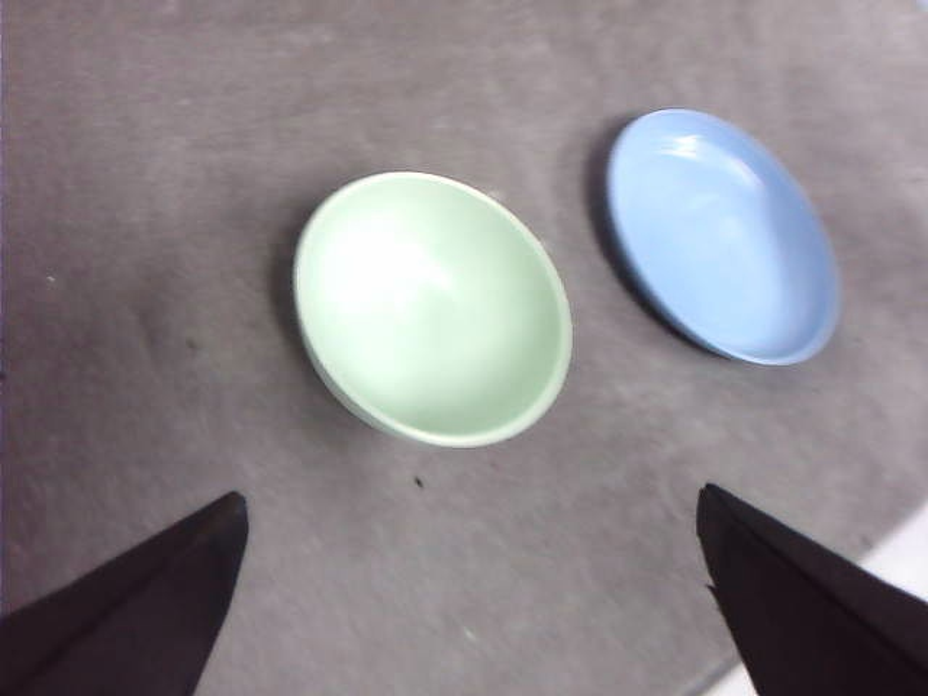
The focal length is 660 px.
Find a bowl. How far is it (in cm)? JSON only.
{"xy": [434, 306], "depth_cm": 35.5}
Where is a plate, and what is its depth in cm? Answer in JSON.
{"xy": [721, 234], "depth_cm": 49.9}
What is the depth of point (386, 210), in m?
0.325
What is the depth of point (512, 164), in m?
0.435
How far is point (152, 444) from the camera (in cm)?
28.3
